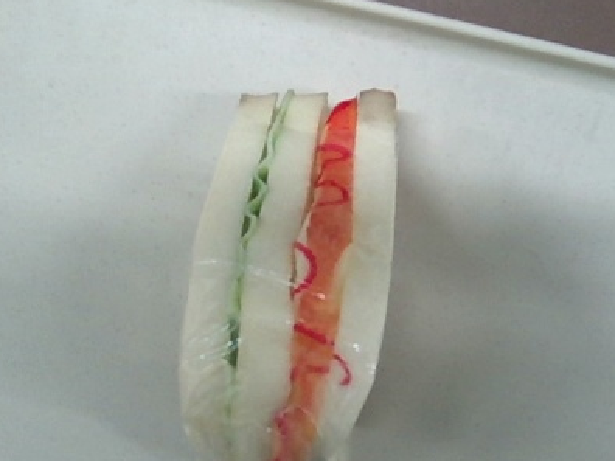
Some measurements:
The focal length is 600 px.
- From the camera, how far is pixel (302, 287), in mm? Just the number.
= 144
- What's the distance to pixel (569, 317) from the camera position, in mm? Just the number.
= 214
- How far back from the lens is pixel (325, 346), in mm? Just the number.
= 137
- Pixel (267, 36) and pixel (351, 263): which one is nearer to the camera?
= pixel (351, 263)
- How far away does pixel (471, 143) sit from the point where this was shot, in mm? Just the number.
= 205
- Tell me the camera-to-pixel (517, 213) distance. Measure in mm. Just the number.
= 208
